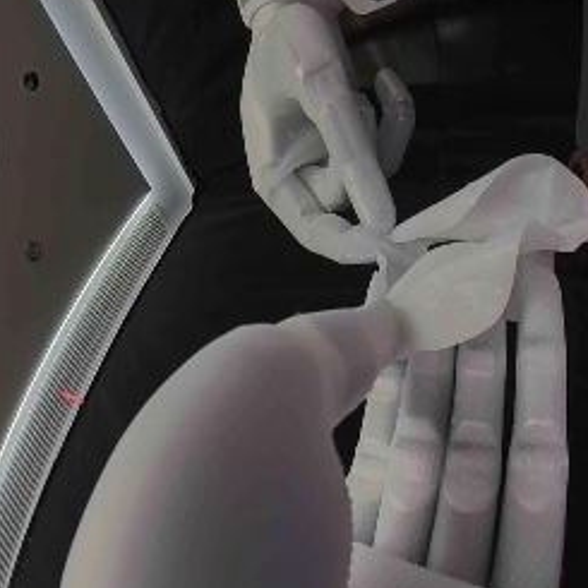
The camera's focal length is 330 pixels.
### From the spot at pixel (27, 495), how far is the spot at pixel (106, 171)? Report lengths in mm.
1097 mm.

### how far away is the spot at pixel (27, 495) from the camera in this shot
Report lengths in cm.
89.8 cm.

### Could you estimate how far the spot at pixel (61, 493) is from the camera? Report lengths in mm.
927 mm.

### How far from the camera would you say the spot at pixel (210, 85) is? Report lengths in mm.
1272 mm.

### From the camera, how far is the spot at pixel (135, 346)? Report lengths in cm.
117.1 cm.

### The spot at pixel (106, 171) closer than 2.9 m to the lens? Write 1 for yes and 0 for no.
1

